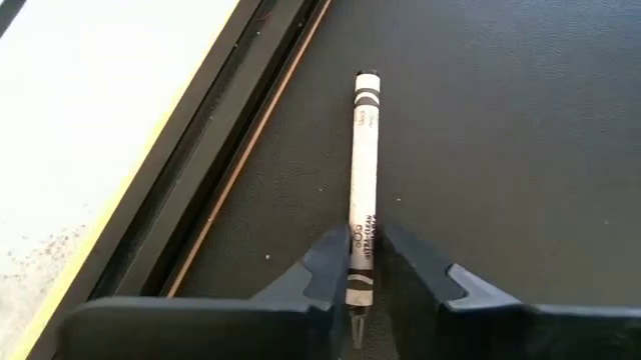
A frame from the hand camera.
Question: Now determine: the point at (484, 24) or the point at (390, 314), which is farther from the camera? Tell me briefly.
Answer: The point at (484, 24) is further away.

Question: depth from camera for the point at (221, 162)
Measure in cm. Tell me briefly.
Answer: Close to 10.3 cm.

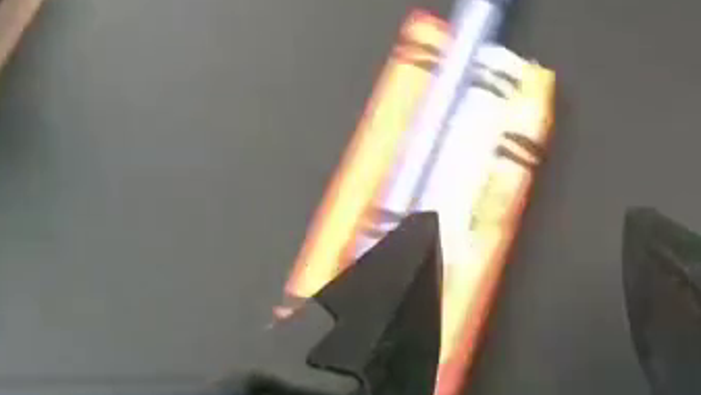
Question: Now determine: the point at (546, 225) or the point at (152, 206), which is farther from the camera? Tell me briefly.
Answer: The point at (152, 206) is further away.

Question: depth from camera for the point at (119, 296)
Measure in cm. Tell me briefly.
Answer: Close to 16.5 cm.

